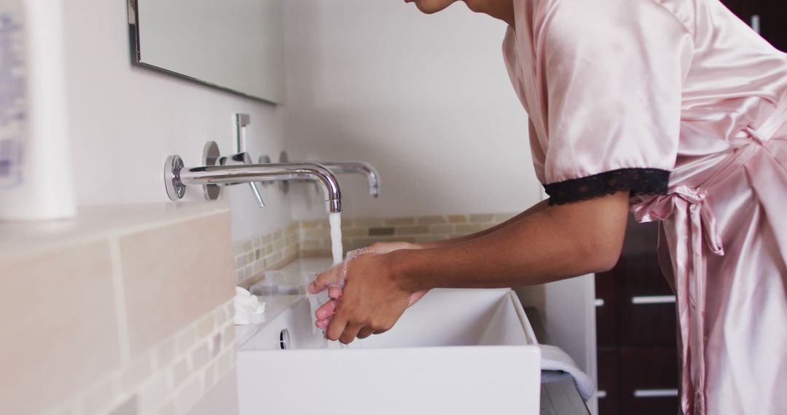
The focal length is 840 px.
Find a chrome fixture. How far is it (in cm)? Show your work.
Position in the image: (248, 175)
Opposite edges: (164, 172), (338, 181)
Size in pixels = √((338 - 164)² + (181 - 172)²) = 174 px
Actual size ≈ 21.8 cm
Distance = focal length · actual size / size in pixels = 840 · 21.8 / 174 = 105.2 cm
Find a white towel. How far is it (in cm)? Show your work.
Position in the image: (568, 367)
Opposite edges: (539, 344), (592, 392)
Size in pixels = √((592 - 539)² + (392 - 344)²) = 72 px
Actual size ≈ 9.7 cm
Distance = focal length · actual size / size in pixels = 840 · 9.7 / 72 = 113.2 cm
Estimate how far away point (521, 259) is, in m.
0.880
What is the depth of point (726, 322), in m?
0.929
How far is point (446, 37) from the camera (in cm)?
168.5
